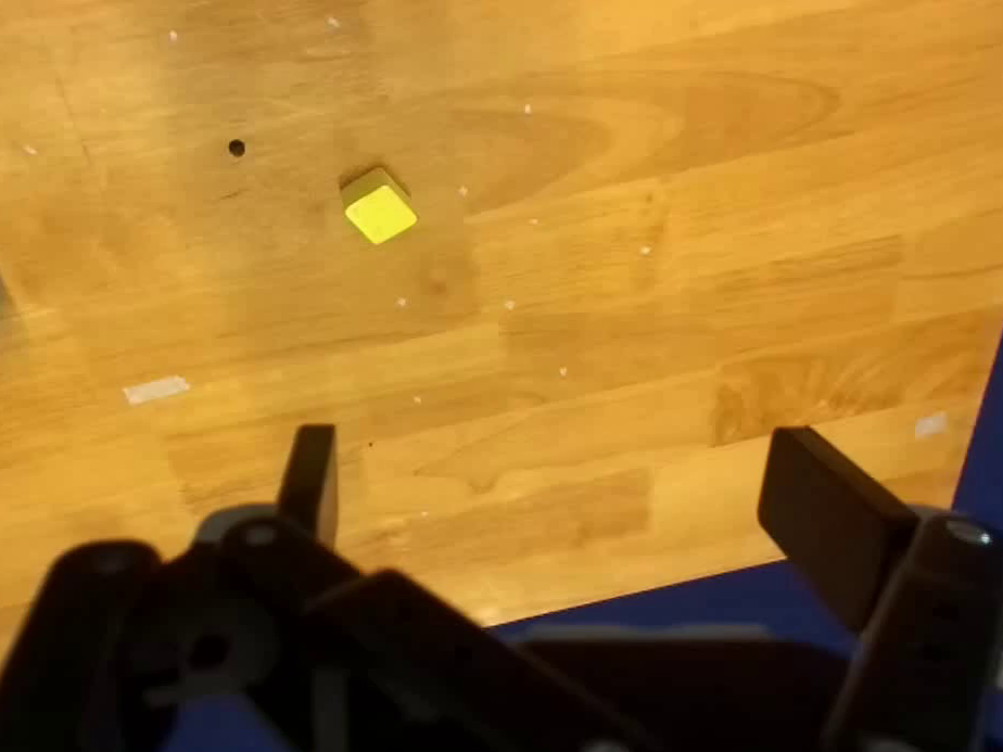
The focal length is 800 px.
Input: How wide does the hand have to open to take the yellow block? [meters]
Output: 0.033
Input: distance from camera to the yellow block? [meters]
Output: 0.447
